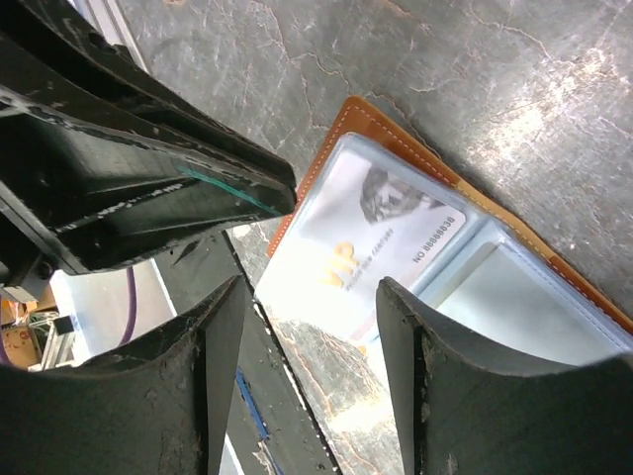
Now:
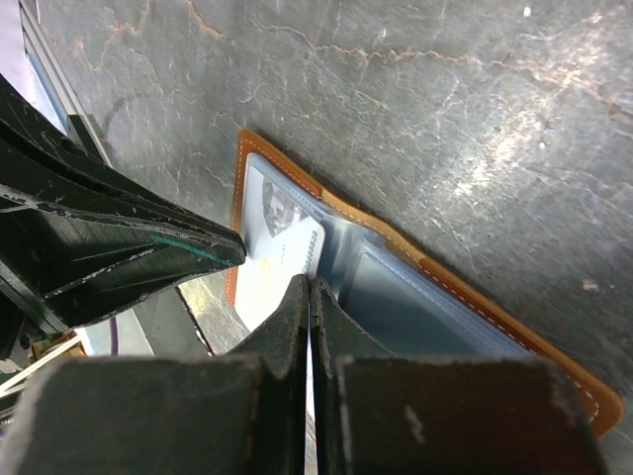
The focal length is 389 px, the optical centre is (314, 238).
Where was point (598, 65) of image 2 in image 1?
out of view
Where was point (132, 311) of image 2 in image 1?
[154, 268]
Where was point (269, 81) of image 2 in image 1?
[467, 78]
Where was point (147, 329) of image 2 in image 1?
[177, 290]
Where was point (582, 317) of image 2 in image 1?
out of view
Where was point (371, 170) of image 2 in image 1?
[588, 196]
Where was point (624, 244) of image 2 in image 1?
out of view
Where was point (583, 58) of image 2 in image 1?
out of view
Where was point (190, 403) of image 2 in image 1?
on the gripper
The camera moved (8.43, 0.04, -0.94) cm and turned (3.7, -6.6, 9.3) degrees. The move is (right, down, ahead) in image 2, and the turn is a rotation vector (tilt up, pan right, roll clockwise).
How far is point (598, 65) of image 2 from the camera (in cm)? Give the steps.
Same point in image 1: out of view, so can't triangulate
Depth by eye ~ 7.8 cm
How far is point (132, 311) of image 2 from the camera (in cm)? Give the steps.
Same point in image 1: (154, 268)
Lens distortion: small
Without the rotation = (154, 268) rotated by (-3.7, 6.6, -9.3) degrees = (212, 313)
Disparity in x = 212 - 132 = 80 px
Pixels from centre = 212 - 314 = -102 px
Depth = (focal length * move right - pixels from centre * move ahead) / disparity = (389 * 8.43 - (-102) * (-0.94)) / 80 = (3279.27 - 95.88) / 80 = 3183.39 / 80 = 39.8 cm
